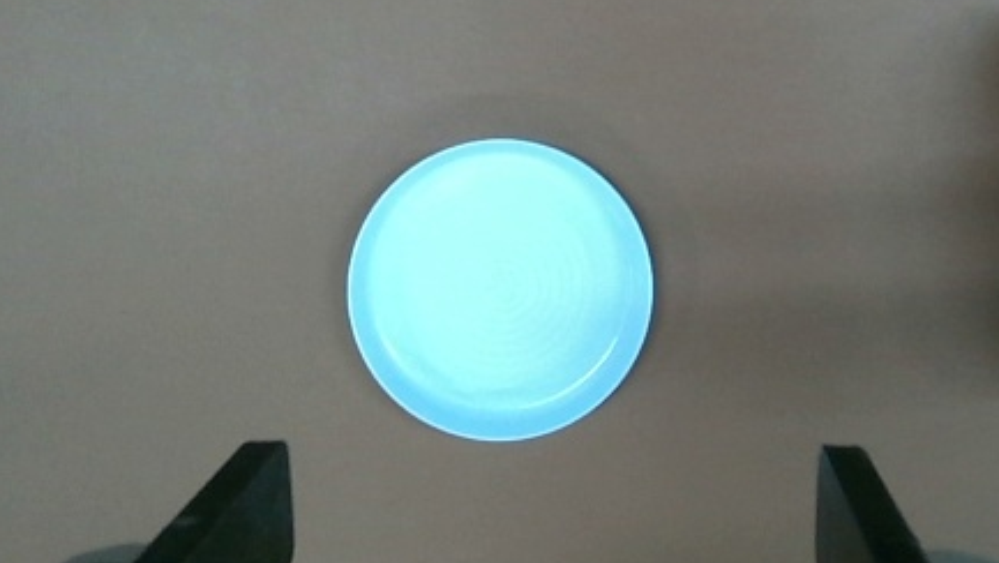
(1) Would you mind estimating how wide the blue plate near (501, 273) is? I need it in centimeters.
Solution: 18.5 centimeters, roughly.
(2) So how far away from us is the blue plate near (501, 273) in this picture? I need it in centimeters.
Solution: The blue plate near (501, 273) sits about 55.9 centimeters away.
